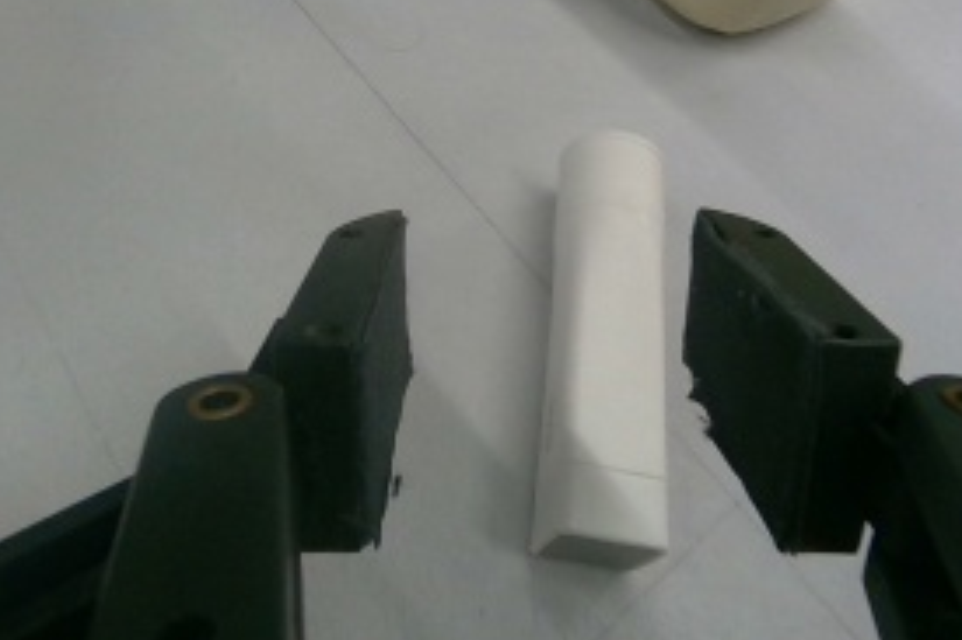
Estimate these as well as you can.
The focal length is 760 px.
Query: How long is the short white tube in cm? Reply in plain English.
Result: Physically, the short white tube is about 8.9 centimeters in length.
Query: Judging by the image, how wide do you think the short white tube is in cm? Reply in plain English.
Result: Width-wise, the short white tube comes in at 2.2 centimeters.
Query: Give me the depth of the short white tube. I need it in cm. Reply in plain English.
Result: The short white tube appears at a camera distance of 14.3 centimeters.
